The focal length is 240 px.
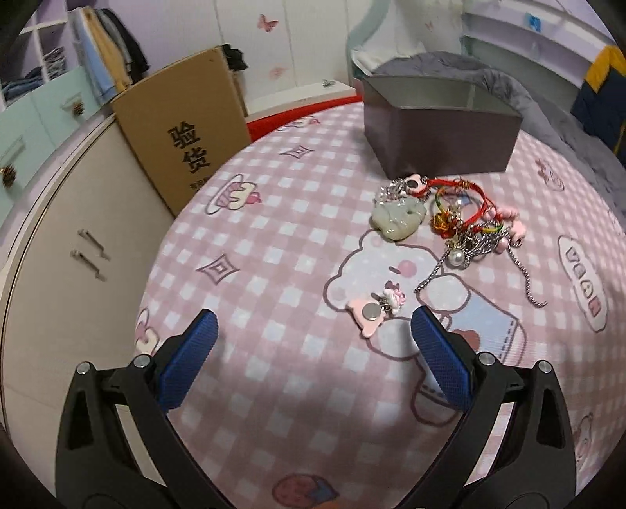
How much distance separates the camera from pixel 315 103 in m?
1.173

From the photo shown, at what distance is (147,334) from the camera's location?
133mm

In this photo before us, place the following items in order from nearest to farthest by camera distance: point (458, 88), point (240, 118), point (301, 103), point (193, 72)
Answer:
point (458, 88)
point (193, 72)
point (240, 118)
point (301, 103)

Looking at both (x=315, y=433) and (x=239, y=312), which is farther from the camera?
(x=239, y=312)

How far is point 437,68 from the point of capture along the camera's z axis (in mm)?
1002

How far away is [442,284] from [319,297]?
2.99 inches

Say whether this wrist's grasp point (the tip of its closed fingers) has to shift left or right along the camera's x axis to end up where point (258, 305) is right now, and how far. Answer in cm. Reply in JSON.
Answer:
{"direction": "left", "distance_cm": 3.4}

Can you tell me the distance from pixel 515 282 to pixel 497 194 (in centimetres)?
8.9

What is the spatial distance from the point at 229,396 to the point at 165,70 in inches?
34.28

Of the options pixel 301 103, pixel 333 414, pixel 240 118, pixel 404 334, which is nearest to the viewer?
pixel 333 414

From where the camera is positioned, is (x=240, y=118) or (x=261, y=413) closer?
(x=261, y=413)

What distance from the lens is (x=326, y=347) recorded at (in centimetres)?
12.1

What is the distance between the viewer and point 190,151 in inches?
30.90

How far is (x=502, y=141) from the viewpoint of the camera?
158mm

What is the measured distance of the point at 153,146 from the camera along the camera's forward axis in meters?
0.702

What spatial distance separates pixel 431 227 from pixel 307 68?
1567mm

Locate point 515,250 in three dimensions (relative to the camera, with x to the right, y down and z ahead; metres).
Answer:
(0.150, 0.007, 0.135)

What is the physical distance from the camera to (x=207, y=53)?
1.756ft

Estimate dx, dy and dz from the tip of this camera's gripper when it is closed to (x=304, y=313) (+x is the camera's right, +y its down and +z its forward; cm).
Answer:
(-0.6, 0.6, 0.4)

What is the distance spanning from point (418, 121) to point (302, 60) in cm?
150.9

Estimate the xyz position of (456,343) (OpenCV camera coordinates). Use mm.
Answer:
(54, 39, 74)

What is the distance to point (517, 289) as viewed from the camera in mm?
118

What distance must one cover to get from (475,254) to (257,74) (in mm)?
1558

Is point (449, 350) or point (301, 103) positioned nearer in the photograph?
point (449, 350)

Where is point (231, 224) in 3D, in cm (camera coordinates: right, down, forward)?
(-6.7, -1.3, 18.5)

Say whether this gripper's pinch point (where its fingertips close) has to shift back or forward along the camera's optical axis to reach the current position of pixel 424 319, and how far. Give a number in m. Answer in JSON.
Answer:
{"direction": "back", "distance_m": 0.034}

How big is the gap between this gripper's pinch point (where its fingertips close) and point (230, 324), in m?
0.053
